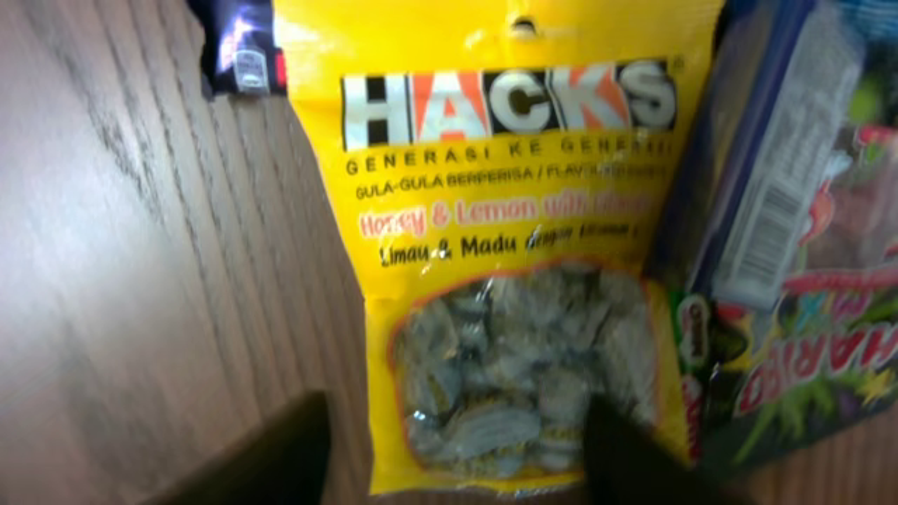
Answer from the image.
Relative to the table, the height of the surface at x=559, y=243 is 39 mm.
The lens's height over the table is 145 mm.
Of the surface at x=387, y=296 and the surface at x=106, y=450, the surface at x=387, y=296 is higher.
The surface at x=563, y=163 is 38 mm above the table.
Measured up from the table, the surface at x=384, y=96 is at 23 mm.
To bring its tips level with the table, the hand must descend 62 mm.
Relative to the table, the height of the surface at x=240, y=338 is 0 mm.
